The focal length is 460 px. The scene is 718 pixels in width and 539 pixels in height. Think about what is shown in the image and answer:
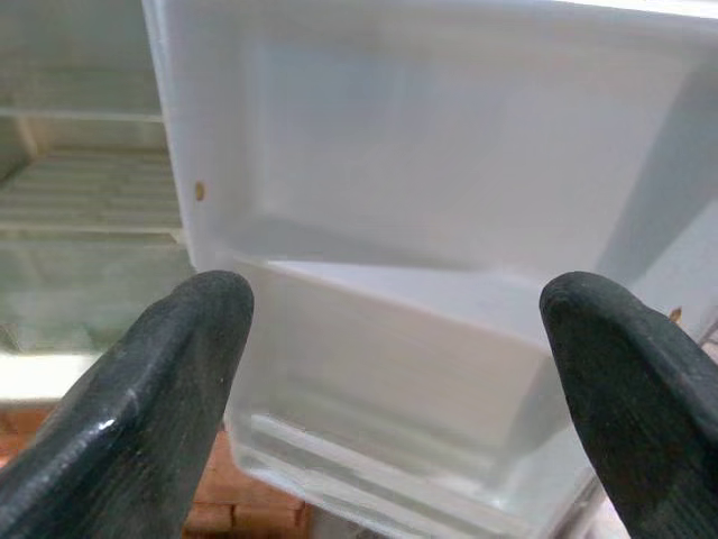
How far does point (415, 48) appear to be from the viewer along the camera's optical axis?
269mm

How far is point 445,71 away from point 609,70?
8.9cm

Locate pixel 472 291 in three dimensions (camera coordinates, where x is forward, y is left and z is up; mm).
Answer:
(330, -85, -21)

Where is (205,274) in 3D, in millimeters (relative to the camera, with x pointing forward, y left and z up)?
(91, 31, -2)

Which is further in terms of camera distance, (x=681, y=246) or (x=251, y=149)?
(x=251, y=149)

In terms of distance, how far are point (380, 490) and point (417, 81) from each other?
409 millimetres

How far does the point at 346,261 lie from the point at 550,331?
0.867 ft

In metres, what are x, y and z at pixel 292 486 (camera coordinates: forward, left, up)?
(0.525, 0.076, -0.262)

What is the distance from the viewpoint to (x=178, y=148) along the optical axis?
309 mm

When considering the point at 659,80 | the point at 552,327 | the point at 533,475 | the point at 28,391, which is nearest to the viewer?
the point at 552,327

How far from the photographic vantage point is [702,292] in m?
0.254

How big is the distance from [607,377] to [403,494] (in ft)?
1.504

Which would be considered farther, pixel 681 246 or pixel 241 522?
pixel 241 522

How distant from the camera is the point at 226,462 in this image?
61.9cm

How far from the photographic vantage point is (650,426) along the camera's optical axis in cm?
6.6

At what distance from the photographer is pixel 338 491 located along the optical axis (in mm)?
500

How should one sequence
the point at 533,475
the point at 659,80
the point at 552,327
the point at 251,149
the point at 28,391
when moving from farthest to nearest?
the point at 28,391
the point at 533,475
the point at 251,149
the point at 659,80
the point at 552,327

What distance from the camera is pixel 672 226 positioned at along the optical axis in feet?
0.869

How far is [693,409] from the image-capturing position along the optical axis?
2.31 inches

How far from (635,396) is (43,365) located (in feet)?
2.735

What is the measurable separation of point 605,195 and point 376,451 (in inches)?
13.22

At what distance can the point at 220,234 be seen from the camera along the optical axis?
358 millimetres

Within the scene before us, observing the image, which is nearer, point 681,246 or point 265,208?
point 681,246
